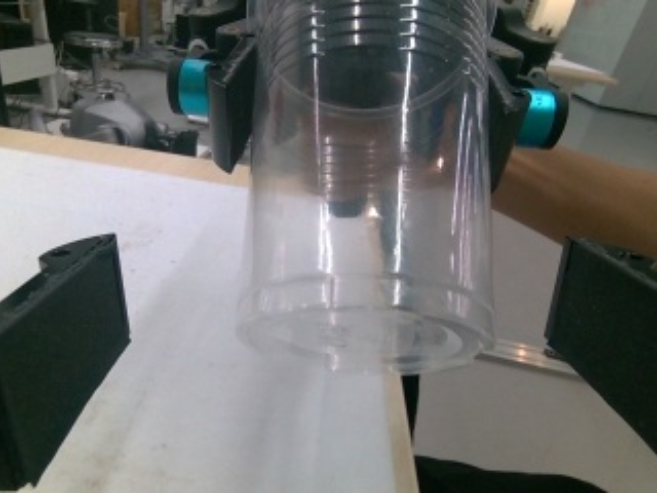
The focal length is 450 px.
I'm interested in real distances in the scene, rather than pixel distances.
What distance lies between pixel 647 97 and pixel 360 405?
5.68 m

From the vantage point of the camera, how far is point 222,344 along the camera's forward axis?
296mm

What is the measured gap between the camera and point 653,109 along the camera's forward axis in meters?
4.76

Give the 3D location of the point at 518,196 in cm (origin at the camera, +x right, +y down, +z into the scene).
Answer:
(12.2, -3.3, 29.7)

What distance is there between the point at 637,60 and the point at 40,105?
16.978ft

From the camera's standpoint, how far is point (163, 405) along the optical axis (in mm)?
244

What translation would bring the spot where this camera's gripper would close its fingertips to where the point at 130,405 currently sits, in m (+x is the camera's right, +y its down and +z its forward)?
(-0.111, 0.081, 0.125)

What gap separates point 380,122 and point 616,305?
60 mm

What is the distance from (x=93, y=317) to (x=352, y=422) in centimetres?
21.3

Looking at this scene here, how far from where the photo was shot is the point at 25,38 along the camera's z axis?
2.16 metres

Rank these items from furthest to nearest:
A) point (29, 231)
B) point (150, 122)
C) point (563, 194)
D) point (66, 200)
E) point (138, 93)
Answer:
point (138, 93)
point (150, 122)
point (66, 200)
point (29, 231)
point (563, 194)

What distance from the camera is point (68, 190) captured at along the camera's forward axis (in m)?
0.44

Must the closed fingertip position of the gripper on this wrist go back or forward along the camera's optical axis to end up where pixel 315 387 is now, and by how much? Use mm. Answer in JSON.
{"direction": "forward", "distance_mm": 165}

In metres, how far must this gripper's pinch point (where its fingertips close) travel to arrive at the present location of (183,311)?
0.23

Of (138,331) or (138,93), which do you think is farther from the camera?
(138,93)

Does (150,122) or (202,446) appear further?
(150,122)

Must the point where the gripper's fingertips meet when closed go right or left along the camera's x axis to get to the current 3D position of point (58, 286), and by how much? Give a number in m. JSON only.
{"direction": "left", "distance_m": 0.044}

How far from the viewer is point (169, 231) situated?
0.40 metres

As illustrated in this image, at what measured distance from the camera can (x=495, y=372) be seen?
1370 mm

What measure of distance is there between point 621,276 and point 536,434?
1305 millimetres

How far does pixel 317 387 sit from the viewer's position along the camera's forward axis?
0.916 ft

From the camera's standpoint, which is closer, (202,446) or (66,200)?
(202,446)

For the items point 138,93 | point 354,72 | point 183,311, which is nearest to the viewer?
point 354,72

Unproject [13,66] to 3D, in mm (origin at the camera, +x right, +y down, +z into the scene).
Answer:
(-1494, -853, 1991)

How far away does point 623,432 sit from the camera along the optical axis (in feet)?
4.17

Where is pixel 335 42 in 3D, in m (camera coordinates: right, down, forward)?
(0.002, -0.049, 0.106)

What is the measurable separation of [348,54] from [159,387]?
22.2cm
